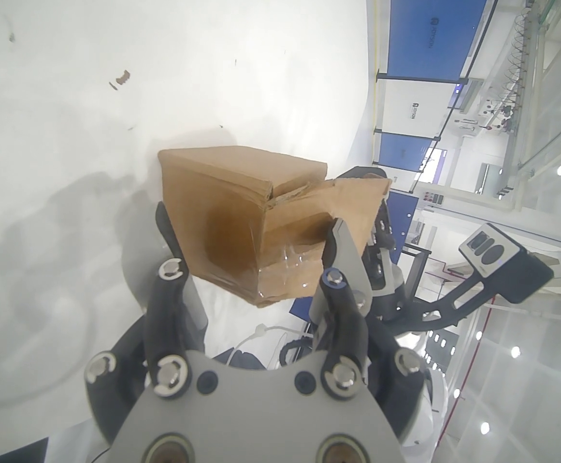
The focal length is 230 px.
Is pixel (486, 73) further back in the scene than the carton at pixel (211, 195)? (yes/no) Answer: Yes.
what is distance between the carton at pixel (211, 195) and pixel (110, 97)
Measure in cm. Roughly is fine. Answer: It comes to 7 cm.
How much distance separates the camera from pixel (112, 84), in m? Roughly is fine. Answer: Depth: 0.10 m.
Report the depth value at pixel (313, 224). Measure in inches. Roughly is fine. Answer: It's about 5 in away.
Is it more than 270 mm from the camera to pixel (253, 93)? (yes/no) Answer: No.
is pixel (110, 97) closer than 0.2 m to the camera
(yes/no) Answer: Yes.
